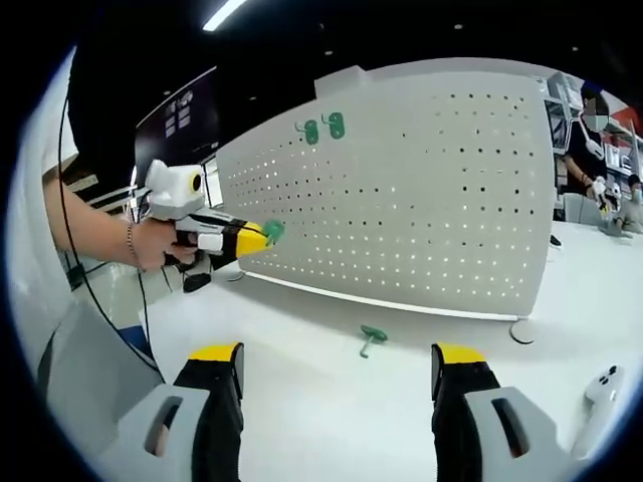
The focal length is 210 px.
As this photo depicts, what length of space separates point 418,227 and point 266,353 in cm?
29.7

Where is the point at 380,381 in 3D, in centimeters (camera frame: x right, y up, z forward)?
(5.6, -16.5, 21.7)

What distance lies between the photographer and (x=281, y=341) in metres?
0.310

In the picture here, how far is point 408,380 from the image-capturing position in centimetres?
20.9

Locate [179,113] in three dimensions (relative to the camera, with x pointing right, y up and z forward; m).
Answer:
(-0.623, 0.533, 0.556)

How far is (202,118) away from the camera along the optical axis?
1.834ft

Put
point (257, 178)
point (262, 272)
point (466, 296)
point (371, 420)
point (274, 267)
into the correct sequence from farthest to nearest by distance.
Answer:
point (262, 272) > point (274, 267) > point (257, 178) > point (466, 296) > point (371, 420)

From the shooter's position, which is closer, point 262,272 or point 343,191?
point 343,191

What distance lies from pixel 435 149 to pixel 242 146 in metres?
0.410

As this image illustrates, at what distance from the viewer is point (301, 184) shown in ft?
1.224

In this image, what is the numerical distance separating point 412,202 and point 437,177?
0.052 m

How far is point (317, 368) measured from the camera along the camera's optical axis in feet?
0.830

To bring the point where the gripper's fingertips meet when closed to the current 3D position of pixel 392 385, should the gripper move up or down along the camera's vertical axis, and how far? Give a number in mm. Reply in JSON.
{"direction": "down", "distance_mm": 111}

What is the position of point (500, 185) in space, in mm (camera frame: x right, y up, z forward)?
(217, 79, 205)

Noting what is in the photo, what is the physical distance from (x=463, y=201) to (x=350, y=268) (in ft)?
0.737

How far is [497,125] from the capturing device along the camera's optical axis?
0.177 m

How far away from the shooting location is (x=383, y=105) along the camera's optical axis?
0.820 ft

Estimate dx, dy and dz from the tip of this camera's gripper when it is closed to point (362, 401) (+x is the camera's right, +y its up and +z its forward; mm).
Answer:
(21, -121, 66)

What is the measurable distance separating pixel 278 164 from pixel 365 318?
33.0 cm

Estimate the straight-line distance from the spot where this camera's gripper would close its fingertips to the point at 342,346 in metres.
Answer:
0.184

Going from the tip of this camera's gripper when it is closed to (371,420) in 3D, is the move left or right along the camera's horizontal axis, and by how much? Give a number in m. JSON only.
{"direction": "right", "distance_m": 0.028}

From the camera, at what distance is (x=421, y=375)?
211 millimetres

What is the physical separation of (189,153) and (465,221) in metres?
0.868

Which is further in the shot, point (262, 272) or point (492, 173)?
point (262, 272)

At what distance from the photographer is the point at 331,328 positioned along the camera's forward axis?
0.331m

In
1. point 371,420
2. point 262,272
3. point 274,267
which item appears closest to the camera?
point 371,420

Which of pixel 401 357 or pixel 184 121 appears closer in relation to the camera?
pixel 401 357
